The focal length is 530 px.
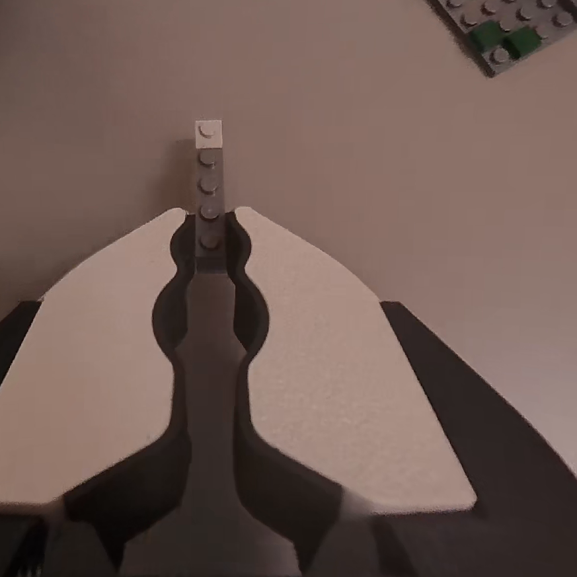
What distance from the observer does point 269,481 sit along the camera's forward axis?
73 millimetres

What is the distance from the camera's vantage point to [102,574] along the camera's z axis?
0.184ft

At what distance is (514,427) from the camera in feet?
0.26

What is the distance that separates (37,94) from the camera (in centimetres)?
17.0

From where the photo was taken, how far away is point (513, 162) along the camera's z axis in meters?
0.18

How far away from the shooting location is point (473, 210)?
174 mm

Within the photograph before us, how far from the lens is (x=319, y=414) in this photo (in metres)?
0.08

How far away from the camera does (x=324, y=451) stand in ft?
0.24

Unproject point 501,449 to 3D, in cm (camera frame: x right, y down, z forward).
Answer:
(2.7, 2.1, 7.7)

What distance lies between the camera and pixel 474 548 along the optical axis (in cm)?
6.5
